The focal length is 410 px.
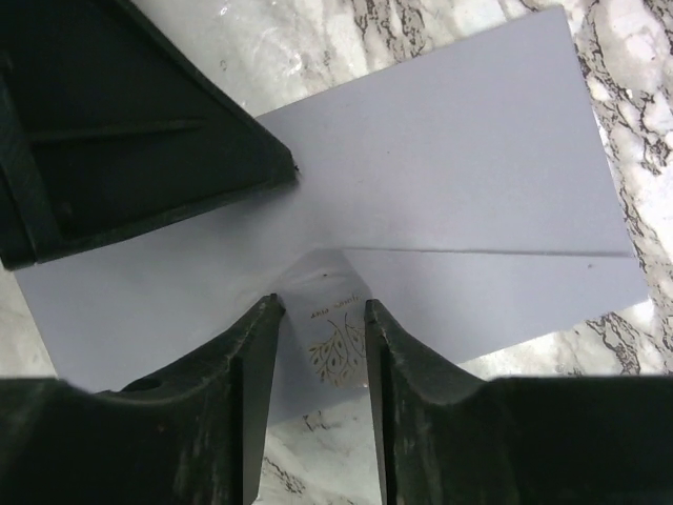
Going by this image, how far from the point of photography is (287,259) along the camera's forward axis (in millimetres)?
153

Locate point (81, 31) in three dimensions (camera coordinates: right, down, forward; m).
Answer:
(-0.057, -0.050, 0.090)

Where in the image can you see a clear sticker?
(339, 342)

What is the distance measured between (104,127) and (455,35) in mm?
119

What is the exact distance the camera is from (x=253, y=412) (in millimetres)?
101

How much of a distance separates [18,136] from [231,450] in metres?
0.072

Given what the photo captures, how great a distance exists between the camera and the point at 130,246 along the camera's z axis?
15.3 cm

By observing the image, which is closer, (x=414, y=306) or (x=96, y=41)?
(x=96, y=41)

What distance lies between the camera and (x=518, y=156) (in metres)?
0.149

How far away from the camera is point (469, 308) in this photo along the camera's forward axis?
0.506 feet

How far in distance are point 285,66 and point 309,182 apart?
4.2 centimetres

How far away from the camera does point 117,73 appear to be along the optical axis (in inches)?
3.77

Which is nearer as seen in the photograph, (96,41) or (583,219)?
(96,41)

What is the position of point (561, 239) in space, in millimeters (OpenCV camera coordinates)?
(82, -6, 151)

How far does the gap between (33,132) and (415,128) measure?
0.371 feet

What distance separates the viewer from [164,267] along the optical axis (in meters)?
0.154

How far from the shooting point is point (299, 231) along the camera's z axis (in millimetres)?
152
